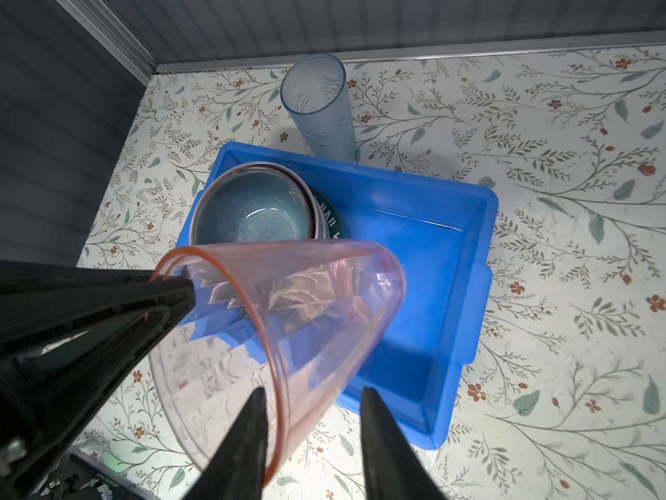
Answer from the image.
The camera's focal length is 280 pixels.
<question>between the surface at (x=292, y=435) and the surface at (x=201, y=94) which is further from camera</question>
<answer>The surface at (x=201, y=94).</answer>
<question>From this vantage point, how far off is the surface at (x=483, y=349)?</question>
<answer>0.349 m.</answer>
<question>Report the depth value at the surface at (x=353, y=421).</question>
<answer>0.362 m.</answer>
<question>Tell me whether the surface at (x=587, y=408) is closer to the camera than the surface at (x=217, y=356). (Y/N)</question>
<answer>N.</answer>
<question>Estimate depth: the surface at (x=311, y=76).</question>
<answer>0.365 m.</answer>
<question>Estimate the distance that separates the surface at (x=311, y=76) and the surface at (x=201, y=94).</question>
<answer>0.341 m.</answer>
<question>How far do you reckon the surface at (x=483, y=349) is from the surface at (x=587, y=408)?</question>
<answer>0.104 m.</answer>
